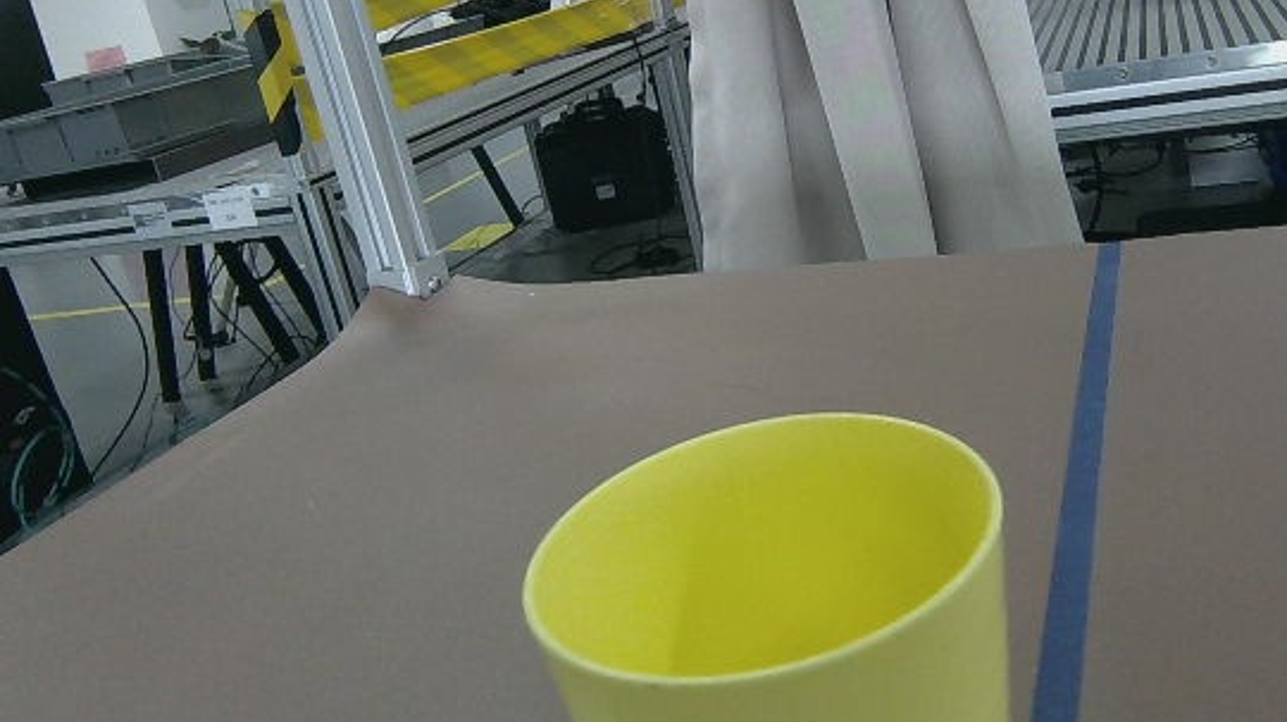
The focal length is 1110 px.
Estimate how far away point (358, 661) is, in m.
0.32
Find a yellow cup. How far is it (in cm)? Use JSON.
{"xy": [771, 599], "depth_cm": 21.9}
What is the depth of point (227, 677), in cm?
32.7
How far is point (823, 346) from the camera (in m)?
0.48
